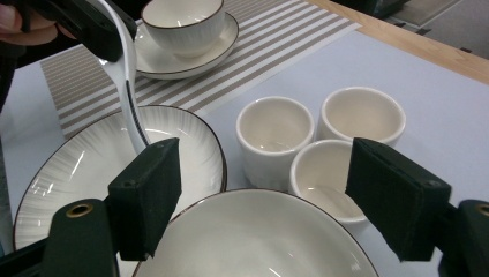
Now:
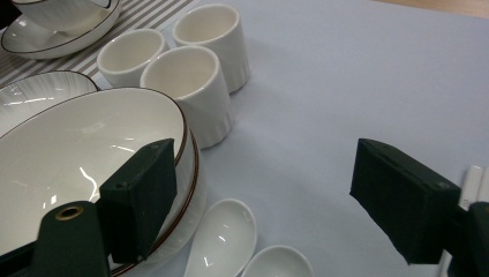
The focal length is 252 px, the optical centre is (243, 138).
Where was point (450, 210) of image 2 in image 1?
on the gripper
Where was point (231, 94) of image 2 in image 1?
hidden
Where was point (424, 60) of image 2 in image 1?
out of view
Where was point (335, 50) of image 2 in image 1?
[487, 162]
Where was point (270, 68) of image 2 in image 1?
hidden
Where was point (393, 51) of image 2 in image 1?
out of view
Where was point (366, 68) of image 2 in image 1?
out of view
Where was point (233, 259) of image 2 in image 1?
out of view
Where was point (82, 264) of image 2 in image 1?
on the gripper
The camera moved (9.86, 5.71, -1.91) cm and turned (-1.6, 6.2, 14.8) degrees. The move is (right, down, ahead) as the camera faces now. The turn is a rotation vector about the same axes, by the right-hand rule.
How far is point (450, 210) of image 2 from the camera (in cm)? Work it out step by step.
Match in image 1: it moves with the camera, so can't triangulate
Depth ~ 5.9 cm
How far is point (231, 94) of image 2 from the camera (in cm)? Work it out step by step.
Match in image 1: hidden, so can't triangulate
Depth ~ 26.6 cm
